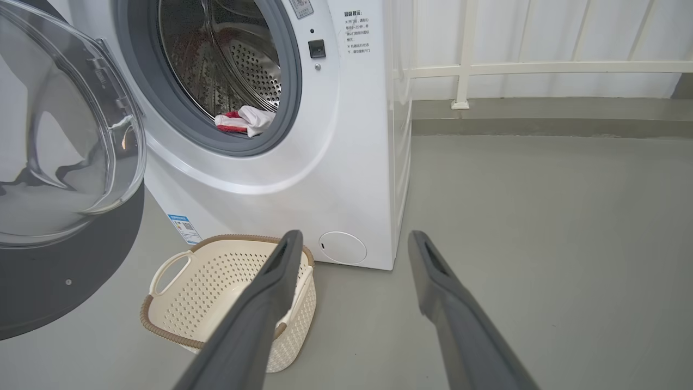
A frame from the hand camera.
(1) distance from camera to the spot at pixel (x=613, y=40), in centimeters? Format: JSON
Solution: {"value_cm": 101.7}
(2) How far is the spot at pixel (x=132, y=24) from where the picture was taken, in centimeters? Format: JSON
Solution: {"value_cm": 45.3}
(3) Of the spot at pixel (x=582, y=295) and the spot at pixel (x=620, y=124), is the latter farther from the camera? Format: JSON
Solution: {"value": true}
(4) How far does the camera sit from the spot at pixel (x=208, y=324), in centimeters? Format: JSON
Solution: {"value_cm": 57.4}
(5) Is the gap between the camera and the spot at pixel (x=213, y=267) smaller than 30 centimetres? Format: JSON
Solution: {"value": false}
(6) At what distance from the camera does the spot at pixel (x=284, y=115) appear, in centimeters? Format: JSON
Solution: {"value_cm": 46.2}
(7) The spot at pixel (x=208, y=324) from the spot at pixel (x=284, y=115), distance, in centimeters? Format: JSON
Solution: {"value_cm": 48.4}
